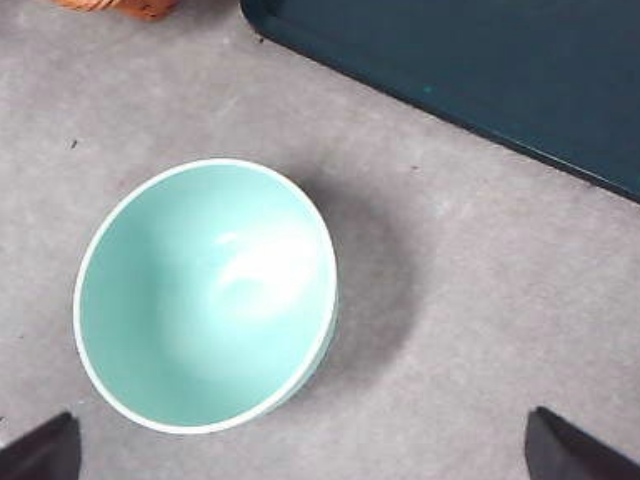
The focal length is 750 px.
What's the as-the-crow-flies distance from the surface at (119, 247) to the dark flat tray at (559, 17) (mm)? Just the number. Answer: 237
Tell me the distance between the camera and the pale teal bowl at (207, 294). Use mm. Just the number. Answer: 372
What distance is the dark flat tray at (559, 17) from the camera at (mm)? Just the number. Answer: 366
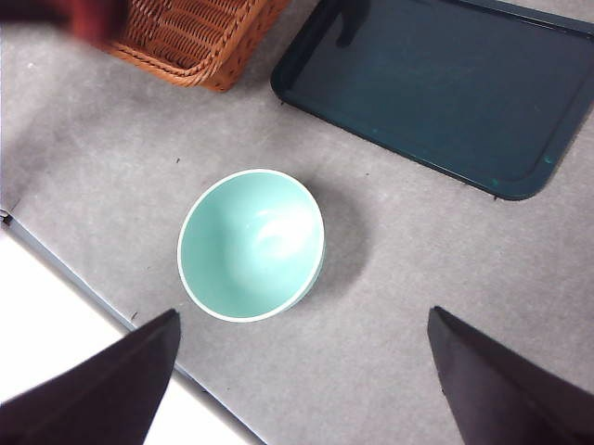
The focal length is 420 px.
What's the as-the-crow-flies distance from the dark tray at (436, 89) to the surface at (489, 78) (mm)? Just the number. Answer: 43
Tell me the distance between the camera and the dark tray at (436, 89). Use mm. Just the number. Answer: 365
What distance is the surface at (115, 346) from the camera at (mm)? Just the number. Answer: 98
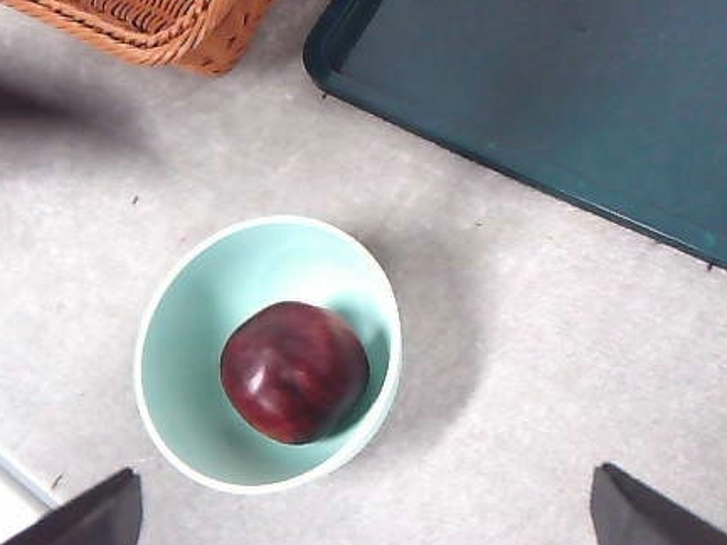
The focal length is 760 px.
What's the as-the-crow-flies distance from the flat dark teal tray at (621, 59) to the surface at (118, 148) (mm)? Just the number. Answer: 280
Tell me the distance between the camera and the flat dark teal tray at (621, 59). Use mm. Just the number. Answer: 370
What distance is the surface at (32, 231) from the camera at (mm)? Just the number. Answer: 447
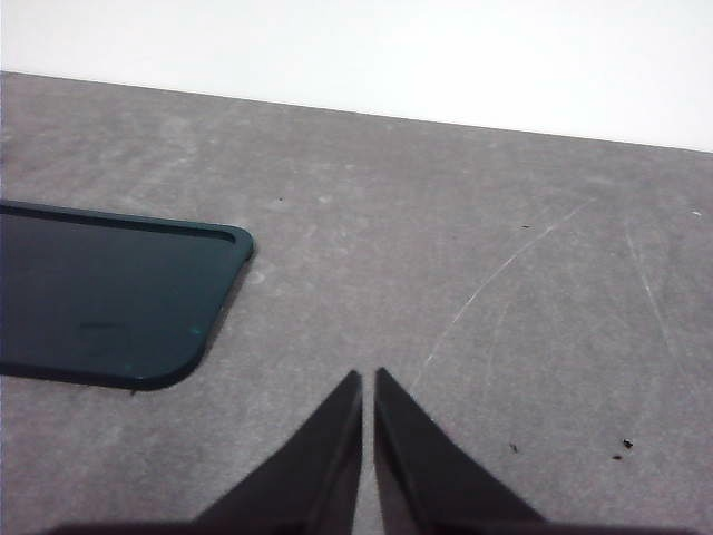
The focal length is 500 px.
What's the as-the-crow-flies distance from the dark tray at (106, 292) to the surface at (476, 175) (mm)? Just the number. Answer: 382
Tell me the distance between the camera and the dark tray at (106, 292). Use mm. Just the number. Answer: 315
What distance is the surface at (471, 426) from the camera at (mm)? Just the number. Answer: 259
